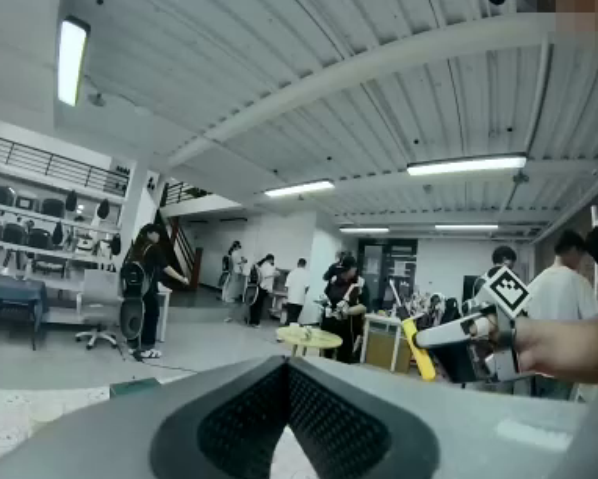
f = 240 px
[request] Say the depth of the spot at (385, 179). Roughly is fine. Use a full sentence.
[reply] From the lens, the spot at (385, 179) is about 3.32 meters away.
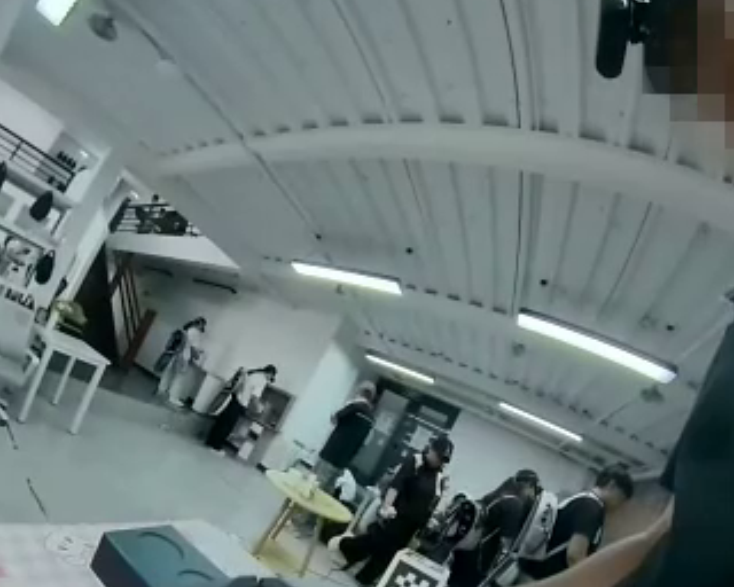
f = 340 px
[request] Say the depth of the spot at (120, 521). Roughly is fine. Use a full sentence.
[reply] From the lens, the spot at (120, 521) is about 1.34 meters away.
